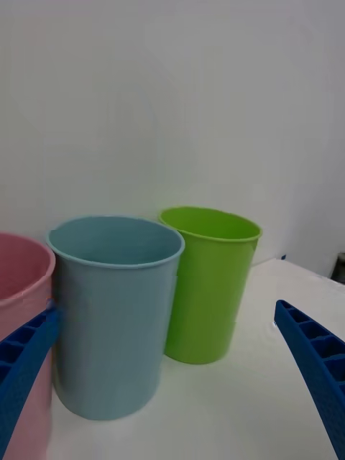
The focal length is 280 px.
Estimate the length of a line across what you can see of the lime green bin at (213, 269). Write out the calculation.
Physical span ≈ 26.2 cm
Opposite edges: (210, 209), (215, 360)
Span in the image = √((215 - 210)² + (360 - 209)²) = 151 px
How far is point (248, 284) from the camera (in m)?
0.732
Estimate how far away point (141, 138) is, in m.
0.426
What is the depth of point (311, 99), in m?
0.706
